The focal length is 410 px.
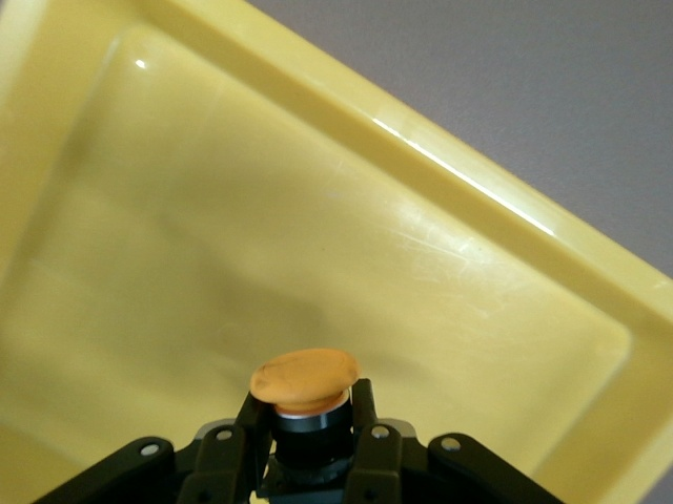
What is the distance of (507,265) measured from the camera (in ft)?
0.633

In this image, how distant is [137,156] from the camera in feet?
0.620

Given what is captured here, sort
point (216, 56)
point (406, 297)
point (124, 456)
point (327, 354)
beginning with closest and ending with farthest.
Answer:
point (124, 456) < point (327, 354) < point (216, 56) < point (406, 297)

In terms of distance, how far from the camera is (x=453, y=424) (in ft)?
0.678

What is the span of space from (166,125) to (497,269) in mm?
169

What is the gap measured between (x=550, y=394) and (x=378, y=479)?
0.151m

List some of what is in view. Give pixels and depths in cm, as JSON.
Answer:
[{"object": "yellow-capped switch", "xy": [306, 383], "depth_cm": 13.0}]

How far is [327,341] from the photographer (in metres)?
0.201

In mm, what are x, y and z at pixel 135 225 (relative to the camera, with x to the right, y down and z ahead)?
(-98, -14, 194)

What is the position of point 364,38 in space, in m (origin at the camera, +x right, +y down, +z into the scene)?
(0.011, -0.095, 0.177)

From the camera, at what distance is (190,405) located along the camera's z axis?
20.9 centimetres

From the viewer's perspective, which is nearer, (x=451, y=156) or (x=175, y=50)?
(x=451, y=156)

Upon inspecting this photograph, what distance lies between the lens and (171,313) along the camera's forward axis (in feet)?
0.659

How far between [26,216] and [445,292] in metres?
0.203

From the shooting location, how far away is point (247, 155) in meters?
0.188

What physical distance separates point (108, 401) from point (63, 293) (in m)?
0.061

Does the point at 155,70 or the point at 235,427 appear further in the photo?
the point at 155,70

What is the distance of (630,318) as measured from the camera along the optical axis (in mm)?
189
